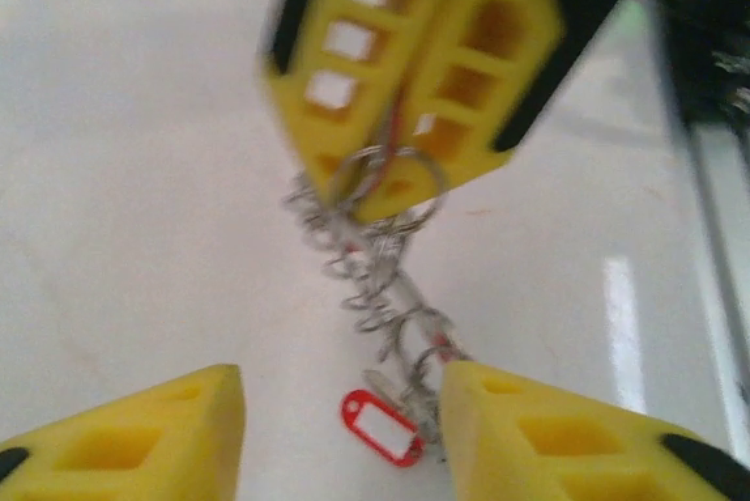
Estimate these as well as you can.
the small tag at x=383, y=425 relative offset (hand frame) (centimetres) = right by 2.4, then down by 15.3, then forward by 12.2
